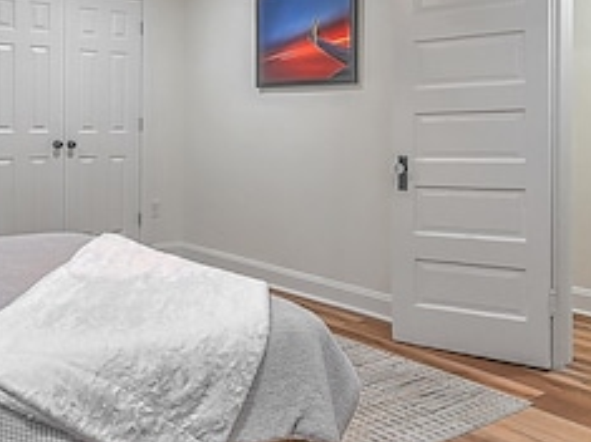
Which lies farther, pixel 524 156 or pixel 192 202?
pixel 192 202

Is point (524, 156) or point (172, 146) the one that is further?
point (172, 146)

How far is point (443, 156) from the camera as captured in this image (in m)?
3.59

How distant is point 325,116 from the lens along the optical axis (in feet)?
14.7

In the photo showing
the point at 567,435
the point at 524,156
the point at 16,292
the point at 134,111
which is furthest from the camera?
the point at 134,111

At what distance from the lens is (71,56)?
5034 millimetres

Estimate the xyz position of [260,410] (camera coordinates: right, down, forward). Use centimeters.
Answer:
(-10, 51, 207)

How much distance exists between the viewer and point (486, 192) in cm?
346

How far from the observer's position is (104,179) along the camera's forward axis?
210 inches

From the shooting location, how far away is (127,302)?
81.3 inches

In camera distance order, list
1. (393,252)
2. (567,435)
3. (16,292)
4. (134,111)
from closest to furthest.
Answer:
(16,292) < (567,435) < (393,252) < (134,111)

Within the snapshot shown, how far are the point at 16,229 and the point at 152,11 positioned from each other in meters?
1.93

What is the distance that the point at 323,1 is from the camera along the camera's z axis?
435cm

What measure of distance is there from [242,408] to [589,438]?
1.43m

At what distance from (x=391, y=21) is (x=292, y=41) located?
0.82m

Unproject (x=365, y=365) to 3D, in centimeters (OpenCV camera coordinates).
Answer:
(33, 65, 347)

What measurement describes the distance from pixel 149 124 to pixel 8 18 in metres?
1.31

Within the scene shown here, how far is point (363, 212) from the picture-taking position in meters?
4.33

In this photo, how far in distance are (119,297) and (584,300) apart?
3190mm

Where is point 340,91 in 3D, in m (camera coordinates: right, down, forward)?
(0.28, -0.83, 4.37)

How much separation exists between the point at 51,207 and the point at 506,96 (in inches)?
131

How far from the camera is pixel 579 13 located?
13.8ft

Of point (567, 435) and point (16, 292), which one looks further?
point (567, 435)
